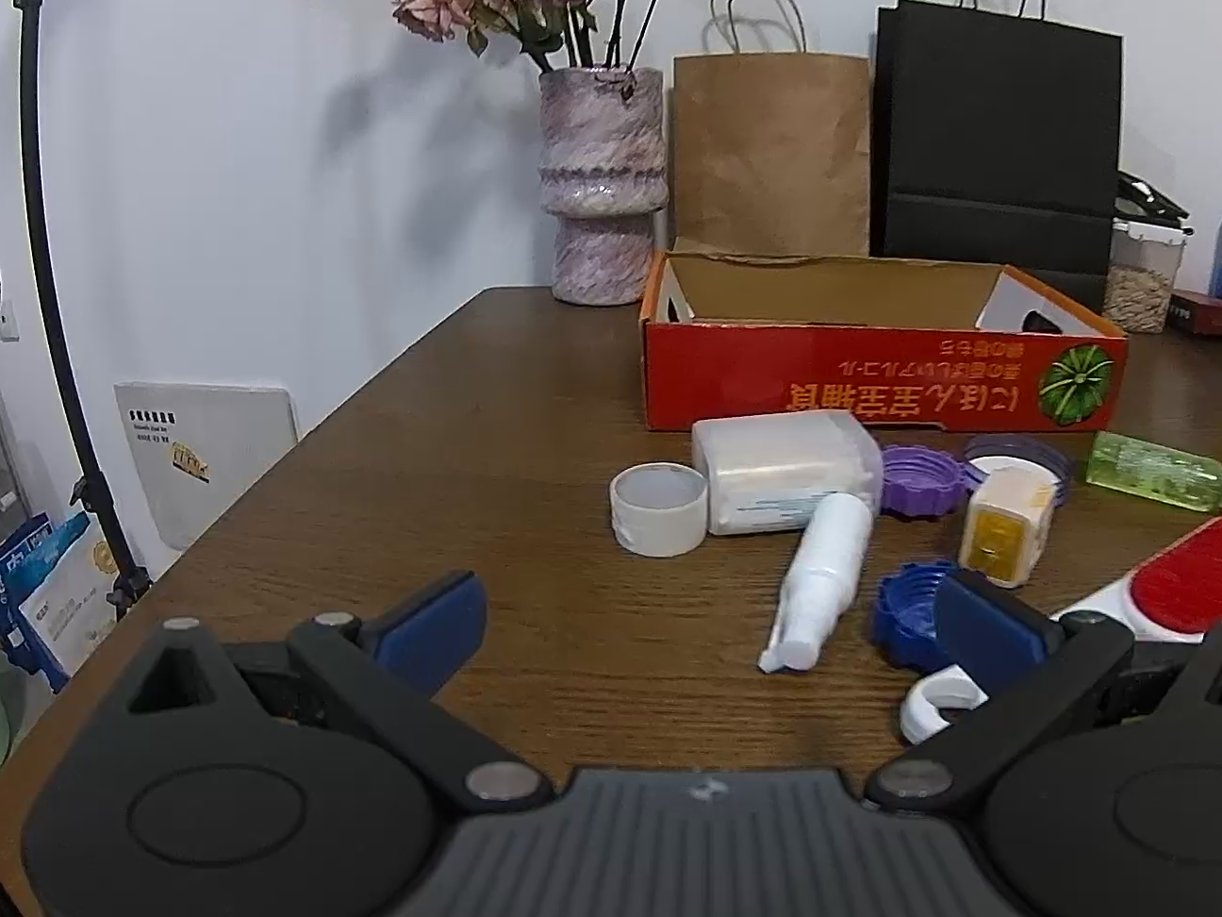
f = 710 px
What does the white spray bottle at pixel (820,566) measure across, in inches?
approximately 1.1 in
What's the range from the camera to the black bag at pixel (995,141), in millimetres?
approximately 619 mm
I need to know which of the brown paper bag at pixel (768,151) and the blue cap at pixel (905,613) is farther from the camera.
the brown paper bag
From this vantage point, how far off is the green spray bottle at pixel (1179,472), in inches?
approximately 13.2 in
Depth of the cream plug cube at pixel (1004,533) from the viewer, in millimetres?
approximately 280 mm
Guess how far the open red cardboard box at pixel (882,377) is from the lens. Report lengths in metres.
approximately 0.419 m
